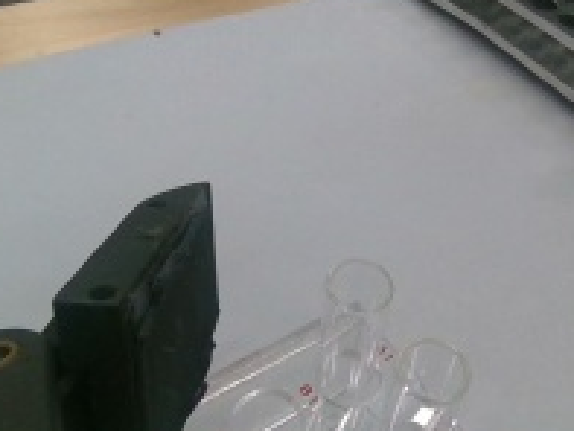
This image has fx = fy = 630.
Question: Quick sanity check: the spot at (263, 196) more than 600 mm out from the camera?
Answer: no

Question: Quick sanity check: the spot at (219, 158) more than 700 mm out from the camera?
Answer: no

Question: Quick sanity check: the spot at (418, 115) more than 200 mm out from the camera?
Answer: yes

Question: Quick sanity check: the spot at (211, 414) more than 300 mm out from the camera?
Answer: no

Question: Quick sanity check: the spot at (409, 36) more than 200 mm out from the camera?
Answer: yes

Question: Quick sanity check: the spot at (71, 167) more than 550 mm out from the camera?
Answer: no

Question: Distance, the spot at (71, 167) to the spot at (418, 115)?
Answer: 186 mm

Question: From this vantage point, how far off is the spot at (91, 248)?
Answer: 276 mm

